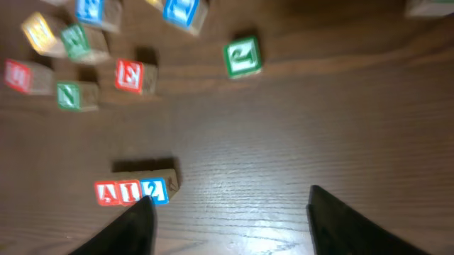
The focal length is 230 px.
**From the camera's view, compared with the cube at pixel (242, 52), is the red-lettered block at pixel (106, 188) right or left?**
Left

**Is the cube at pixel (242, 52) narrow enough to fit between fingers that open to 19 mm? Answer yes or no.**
No

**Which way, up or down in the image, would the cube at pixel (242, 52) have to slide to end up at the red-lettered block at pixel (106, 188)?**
Down

